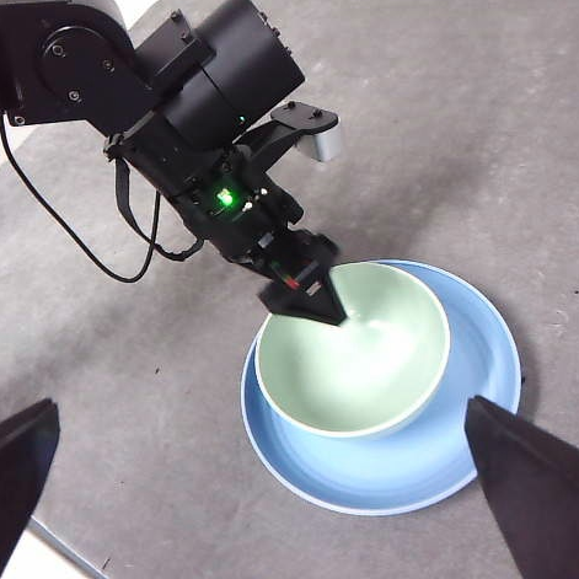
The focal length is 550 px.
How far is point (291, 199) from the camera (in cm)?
34.8
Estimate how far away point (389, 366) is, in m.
0.408
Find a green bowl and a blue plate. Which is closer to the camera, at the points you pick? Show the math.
Green bowl: at (354, 379), depth ~ 41.4 cm
Blue plate: at (403, 471), depth ~ 37.2 cm
Comparison: 37.2 < 41.4
Closer: blue plate
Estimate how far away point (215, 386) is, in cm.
47.0
